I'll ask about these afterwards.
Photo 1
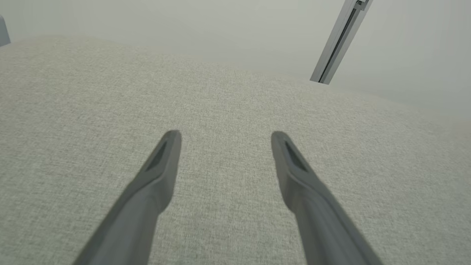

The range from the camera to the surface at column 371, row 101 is 42 cm.
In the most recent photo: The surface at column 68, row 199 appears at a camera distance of 16 cm.
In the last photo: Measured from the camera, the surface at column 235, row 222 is 18 cm away.
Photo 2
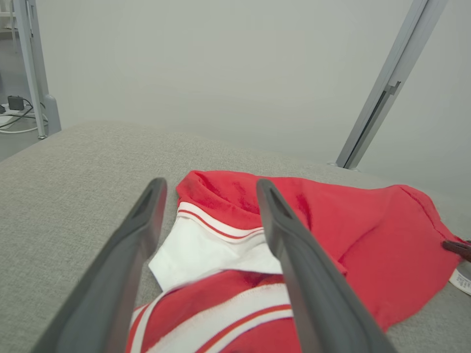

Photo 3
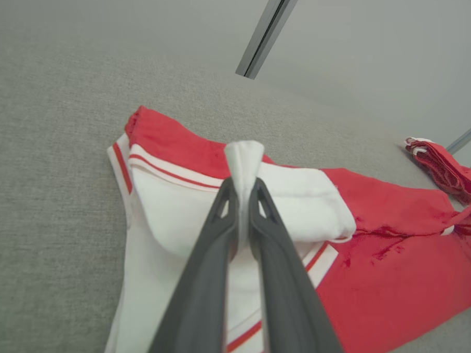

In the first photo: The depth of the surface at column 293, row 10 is 63 cm.
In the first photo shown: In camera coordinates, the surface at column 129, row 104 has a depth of 26 cm.
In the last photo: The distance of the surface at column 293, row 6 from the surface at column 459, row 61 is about 65 cm.
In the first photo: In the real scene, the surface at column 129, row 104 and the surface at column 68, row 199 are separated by 12 cm, point to point.
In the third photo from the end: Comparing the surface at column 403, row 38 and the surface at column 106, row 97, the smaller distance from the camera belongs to the surface at column 106, row 97.
